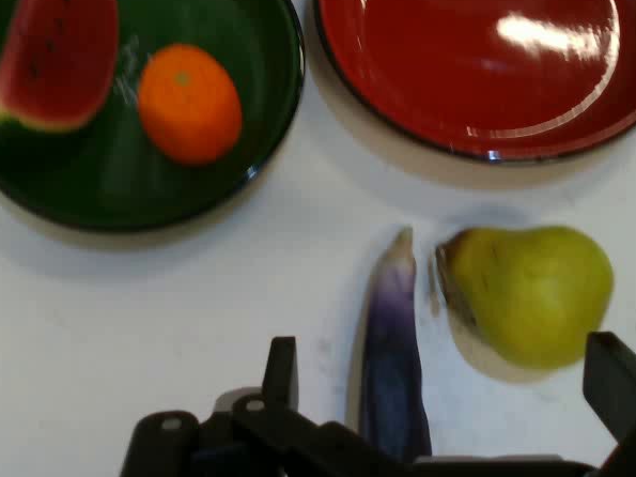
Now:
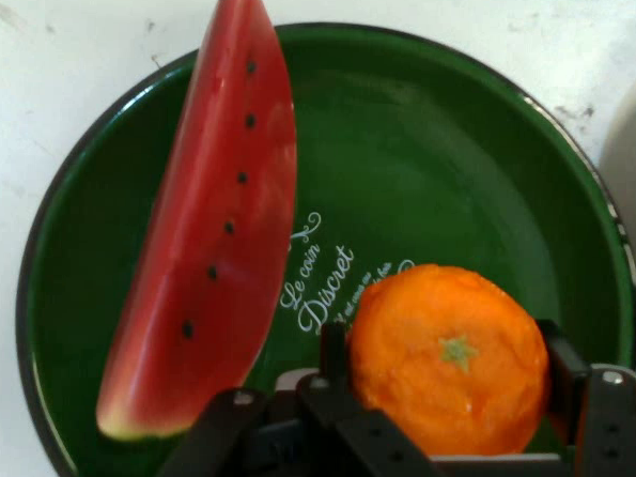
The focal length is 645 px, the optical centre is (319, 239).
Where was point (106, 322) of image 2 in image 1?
hidden
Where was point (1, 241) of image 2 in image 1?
out of view
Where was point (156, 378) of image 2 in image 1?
[16, 89]
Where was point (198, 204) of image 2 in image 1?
[36, 7]
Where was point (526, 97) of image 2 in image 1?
out of view
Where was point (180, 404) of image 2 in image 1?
[33, 110]
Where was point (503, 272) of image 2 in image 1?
[246, 61]
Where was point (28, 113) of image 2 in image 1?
out of view
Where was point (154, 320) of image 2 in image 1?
[12, 60]
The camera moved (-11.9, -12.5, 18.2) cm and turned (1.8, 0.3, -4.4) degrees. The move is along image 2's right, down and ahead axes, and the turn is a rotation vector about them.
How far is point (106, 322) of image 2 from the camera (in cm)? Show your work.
Same point in image 1: hidden, so can't triangulate
Depth ≈ 25.7 cm
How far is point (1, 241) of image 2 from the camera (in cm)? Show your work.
Same point in image 1: out of view, so can't triangulate
Depth ≈ 27.2 cm
